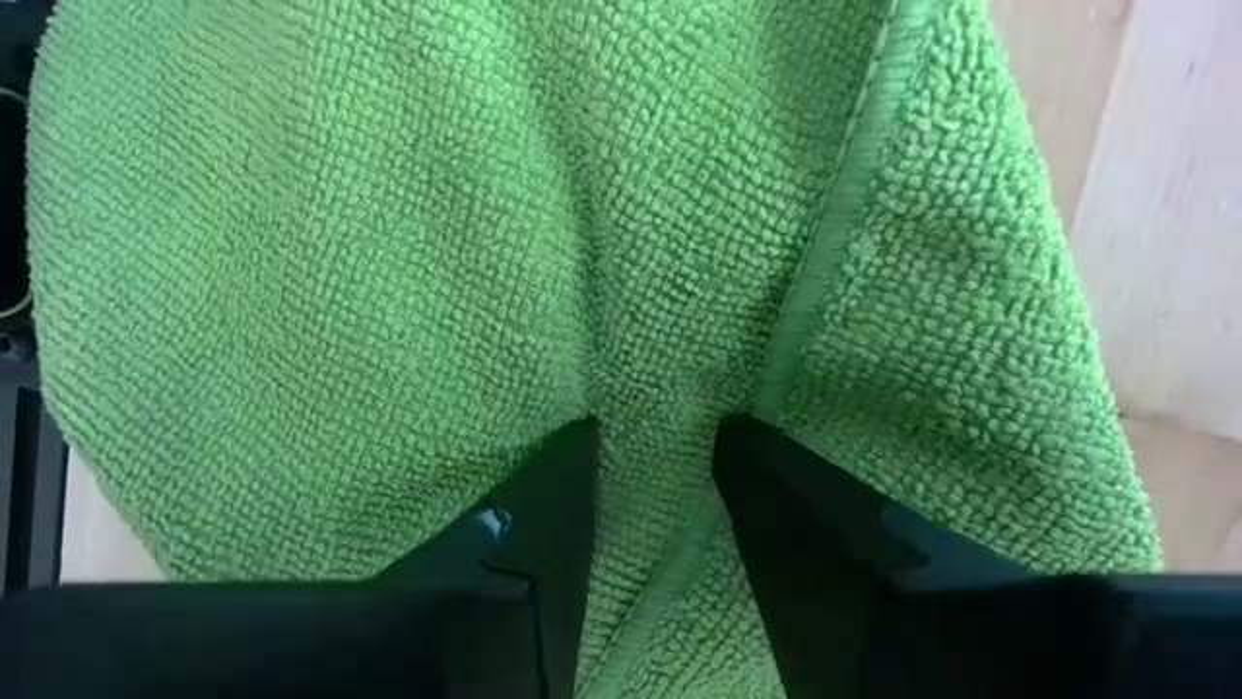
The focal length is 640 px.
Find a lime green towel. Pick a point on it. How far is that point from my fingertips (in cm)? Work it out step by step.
Where the fingertips would meet: at (679, 456), depth: about 10.9 cm
Lime green towel: at (389, 233), depth: about 10.2 cm
Forward = object depth - fingertip depth = 10.2 - 10.9 = -0.7 cm
Right of the fingertips: about -4.8 cm
Down from the fingertips: about -3.7 cm
Total distance = sqrt(forward^2 + right^2 + down^2) = sqrt((-0.7)^2 + (-4.8)^2 + (-3.7)^2) = 6.1 cm
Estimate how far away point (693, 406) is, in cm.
10.0
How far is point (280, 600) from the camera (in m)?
0.034
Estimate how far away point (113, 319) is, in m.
0.108
